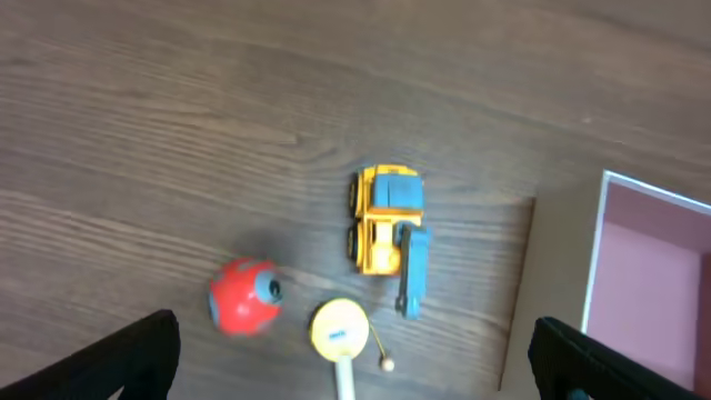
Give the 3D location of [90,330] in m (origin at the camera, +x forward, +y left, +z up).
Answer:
(0.292, 0.218, -0.106)

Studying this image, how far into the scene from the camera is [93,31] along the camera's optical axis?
0.350 meters

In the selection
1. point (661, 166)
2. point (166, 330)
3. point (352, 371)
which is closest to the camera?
point (166, 330)

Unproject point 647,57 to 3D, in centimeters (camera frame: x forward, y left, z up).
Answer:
(43.3, -35.1, 17.5)

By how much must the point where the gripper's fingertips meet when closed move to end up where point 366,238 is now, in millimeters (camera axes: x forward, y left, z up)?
(197, -8, 4)

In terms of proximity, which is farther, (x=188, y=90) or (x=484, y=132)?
(x=484, y=132)

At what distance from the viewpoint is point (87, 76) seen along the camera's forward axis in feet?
1.111

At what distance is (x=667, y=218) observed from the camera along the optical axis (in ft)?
1.039

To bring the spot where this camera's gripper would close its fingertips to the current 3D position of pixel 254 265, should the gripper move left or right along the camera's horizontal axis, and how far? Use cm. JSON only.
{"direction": "left", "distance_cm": 7.7}

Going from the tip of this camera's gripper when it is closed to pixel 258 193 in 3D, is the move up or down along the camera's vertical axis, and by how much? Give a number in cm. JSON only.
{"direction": "up", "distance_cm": 4.1}

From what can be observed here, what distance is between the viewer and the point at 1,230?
30.0cm

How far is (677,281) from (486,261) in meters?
0.206

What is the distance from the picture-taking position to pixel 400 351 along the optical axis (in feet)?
1.047

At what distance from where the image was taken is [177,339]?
0.314 ft

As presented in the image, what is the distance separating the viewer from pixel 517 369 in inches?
12.03

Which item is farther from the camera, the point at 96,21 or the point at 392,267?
the point at 96,21

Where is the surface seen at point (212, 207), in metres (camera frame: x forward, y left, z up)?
(0.326, 0.131, -0.005)

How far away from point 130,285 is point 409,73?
1.091 feet

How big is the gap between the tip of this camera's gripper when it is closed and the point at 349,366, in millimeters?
227

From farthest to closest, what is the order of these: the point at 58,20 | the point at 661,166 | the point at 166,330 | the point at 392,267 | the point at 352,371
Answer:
the point at 661,166 → the point at 58,20 → the point at 352,371 → the point at 392,267 → the point at 166,330

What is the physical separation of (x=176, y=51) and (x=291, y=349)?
0.306 meters

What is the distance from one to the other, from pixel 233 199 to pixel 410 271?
176 mm

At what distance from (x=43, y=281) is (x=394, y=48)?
0.390m

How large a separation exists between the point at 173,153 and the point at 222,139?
0.150ft

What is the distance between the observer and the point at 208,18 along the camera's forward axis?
369mm

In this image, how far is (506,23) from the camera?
0.416m
